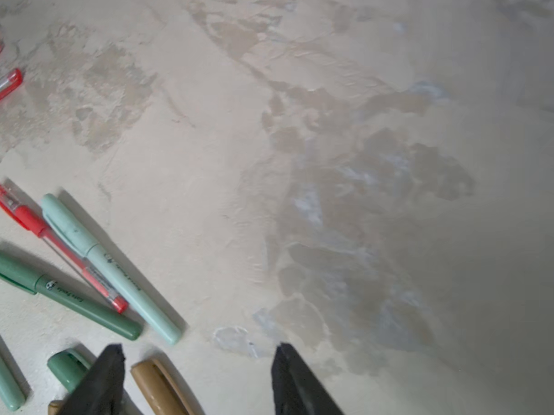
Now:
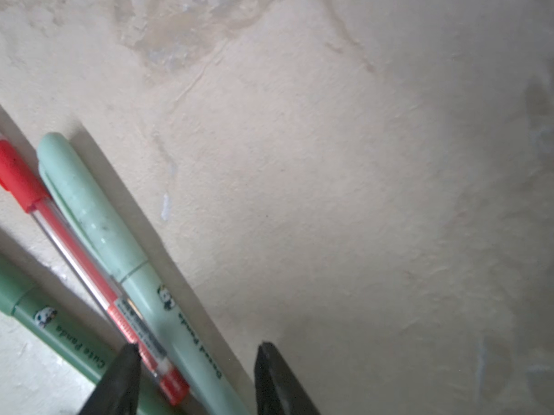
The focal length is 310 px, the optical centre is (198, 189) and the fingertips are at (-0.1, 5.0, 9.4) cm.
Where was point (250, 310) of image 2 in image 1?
[154, 256]
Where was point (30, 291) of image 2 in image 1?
[42, 275]
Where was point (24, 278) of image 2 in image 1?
[39, 270]
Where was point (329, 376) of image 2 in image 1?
[196, 278]
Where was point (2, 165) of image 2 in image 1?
[24, 217]
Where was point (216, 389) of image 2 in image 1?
[139, 297]
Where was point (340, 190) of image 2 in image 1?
[188, 185]
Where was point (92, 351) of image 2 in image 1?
[76, 295]
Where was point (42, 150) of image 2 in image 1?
[43, 203]
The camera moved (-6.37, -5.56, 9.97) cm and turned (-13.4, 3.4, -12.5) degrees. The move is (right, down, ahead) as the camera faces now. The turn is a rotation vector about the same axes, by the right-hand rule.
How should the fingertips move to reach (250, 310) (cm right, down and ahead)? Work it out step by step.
In image 1: (154, 256)
Lens distortion: small
Without the rotation = (154, 256) rotated by (13.4, -3.4, 12.5) degrees = (131, 170)
Shift in y = 170 - 310 = -140 px
Pixels from centre = 170 - 189 = -19 px
Depth = (focal length × move down - pixels from centre × move ahead) / shift = (310 × (-5.56) - (-19) × 9.97) / (-140) = (-1723.6 - (-189.43)) / (-140) = -1534.17 / (-140) = 11.0 cm
Right of the camera ≈ 1.8 cm
Down from the camera ≈ 4.0 cm
From the fingertips = (right, down, depth) - fingertips = (1.8, 4.0, 11.0) - (-0.1, 5.0, 9.4) = (1.9, -1.0, 1.6) cm
Between the fingers? no
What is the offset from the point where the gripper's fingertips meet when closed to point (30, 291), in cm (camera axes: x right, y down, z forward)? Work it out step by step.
In image 1: (42, 275)
Lens distortion: small
Without the rotation = (42, 275) rotated by (13.4, -3.4, 12.5) degrees = (15, 165)
Shift in y = 165 - 291 = -126 px
Pixels from centre = 165 - 189 = -24 px
Depth = (focal length × move down - pixels from centre × move ahead) / shift = (310 × (-5.56) - (-24) × 9.97) / (-126) = (-1723.6 - (-239.28)) / (-126) = -1484.32 / (-126) = 11.8 cm
Right of the camera ≈ -6.4 cm
Down from the camera ≈ 3.6 cm
From the fingertips = (right, down, depth) - fingertips = (-6.4, 3.6, 11.8) - (-0.1, 5.0, 9.4) = (-6.3, -1.4, 2.4) cm
Between the fingers? no
